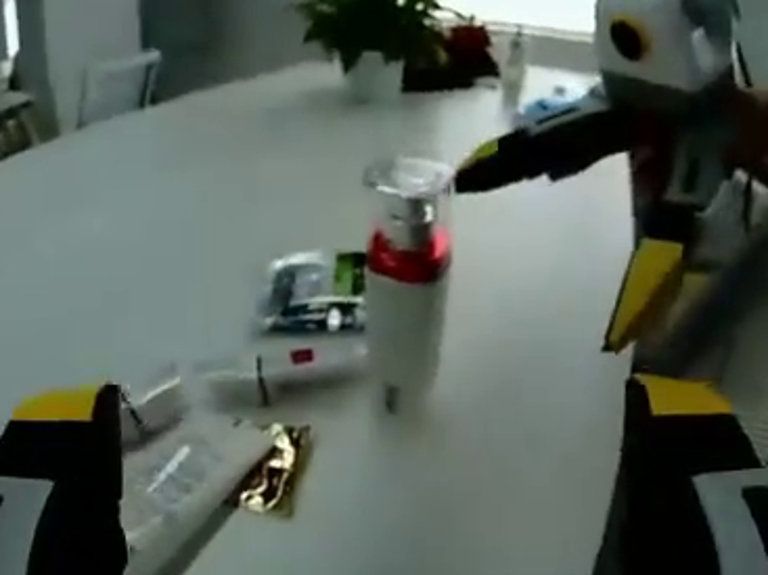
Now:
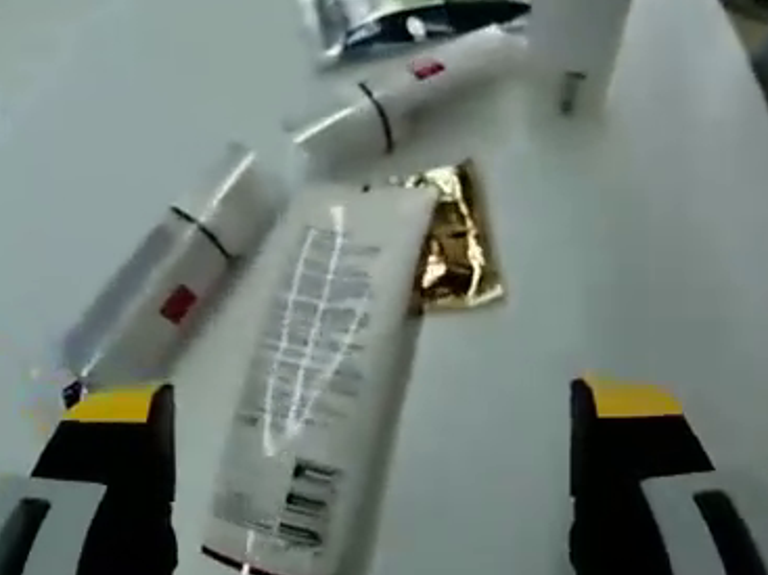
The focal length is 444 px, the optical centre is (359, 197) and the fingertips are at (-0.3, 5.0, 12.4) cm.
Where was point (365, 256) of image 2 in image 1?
[212, 460]
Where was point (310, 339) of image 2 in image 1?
[160, 490]
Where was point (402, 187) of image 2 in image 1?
[259, 429]
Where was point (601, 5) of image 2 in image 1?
[405, 346]
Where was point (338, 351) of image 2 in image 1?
[171, 503]
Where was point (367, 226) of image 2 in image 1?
[222, 444]
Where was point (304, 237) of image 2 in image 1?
[184, 437]
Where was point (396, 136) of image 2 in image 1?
[270, 397]
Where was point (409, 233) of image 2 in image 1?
[245, 456]
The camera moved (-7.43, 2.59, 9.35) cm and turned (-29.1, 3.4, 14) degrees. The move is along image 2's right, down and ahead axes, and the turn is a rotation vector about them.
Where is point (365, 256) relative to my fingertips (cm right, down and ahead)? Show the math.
In image 1: (212, 460)
Lens distortion: too large to triangulate
Depth ≈ 16.0 cm
Right of the camera = (x - centre x) * depth / focal length = (365 - 359) * 16.0 / 444 = 0.2 cm
Down from the camera = (y - centre y) * depth / focal length = (256 - 197) * 16.0 / 444 = 2.1 cm
From the fingertips = (right, down, depth) - fingertips = (0.2, 2.1, 16.0) - (-0.3, 5.0, 12.4) = (0.5, -2.9, 3.6) cm
Would closing now pinch that exact spot? no
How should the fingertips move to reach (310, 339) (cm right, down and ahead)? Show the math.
In image 1: (160, 490)
Lens distortion: too large to triangulate
Depth ≈ 13.9 cm
Right of the camera ≈ -1.6 cm
Down from the camera ≈ 4.6 cm
From the fingertips = (right, down, depth) - fingertips = (-1.6, 4.6, 13.9) - (-0.3, 5.0, 12.4) = (-1.3, -0.4, 1.5) cm
Would closing now pinch that exact spot? maybe
